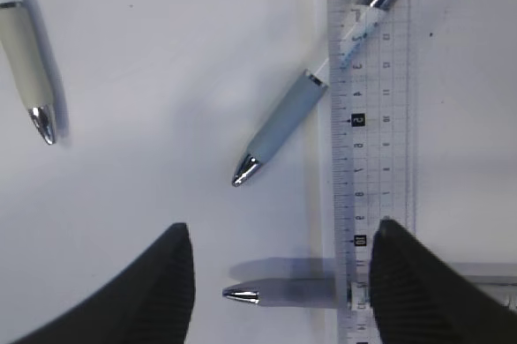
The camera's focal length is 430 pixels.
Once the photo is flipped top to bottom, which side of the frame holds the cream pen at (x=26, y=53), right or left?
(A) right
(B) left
B
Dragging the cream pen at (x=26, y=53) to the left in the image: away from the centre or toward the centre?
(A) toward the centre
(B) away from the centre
B
